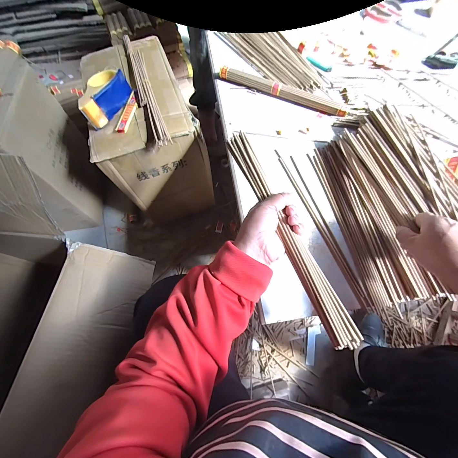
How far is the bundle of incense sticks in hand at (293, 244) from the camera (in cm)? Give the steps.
Edge pixels: (237, 133), (351, 349)
Actual size ≈ 32.8 cm
Size in pixels = √((351 − 237)² + (349 − 133)²) = 244 px
Focal length ≈ 220 px
Distance from the camera = focal length × actual size ÷ size in pixels = 220 × 32.8 ÷ 244 = 29.6 cm
